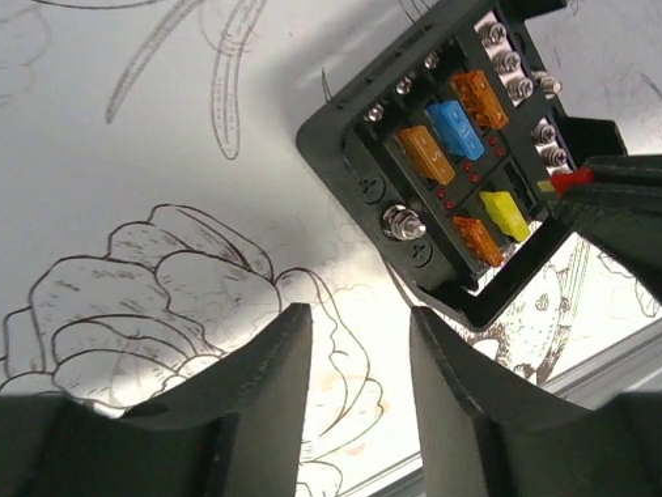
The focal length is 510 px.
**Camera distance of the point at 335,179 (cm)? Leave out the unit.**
15.7

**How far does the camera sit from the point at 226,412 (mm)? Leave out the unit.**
74

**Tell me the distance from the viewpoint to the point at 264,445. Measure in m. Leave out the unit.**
0.087

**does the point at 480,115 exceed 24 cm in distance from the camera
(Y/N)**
N.

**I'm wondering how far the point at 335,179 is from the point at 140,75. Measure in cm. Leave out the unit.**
6.1

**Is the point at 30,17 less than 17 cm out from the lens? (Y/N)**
Y.

